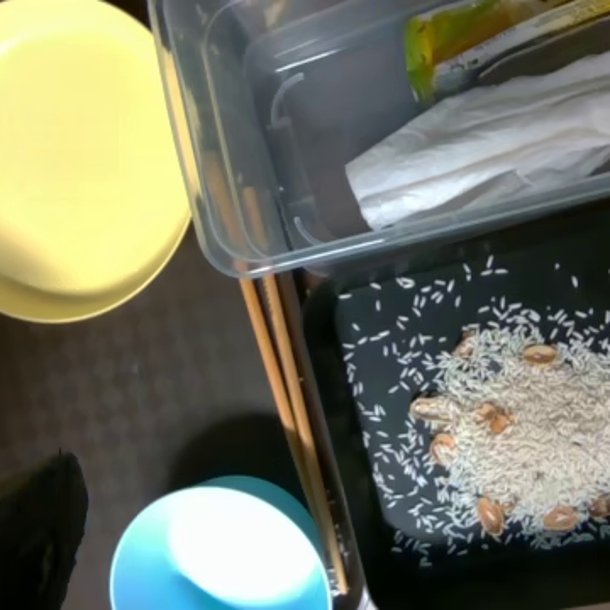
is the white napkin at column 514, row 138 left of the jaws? No.
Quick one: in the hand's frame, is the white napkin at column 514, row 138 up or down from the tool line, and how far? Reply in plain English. It's 1.3 inches up in the gripper's frame.
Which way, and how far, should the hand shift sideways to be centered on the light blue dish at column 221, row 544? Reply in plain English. I'd say 3.1 inches to the left.
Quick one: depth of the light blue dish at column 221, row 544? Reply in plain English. Looks like 13.0 inches.
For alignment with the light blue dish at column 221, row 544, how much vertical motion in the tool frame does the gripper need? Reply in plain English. A correction of 7.8 inches down.
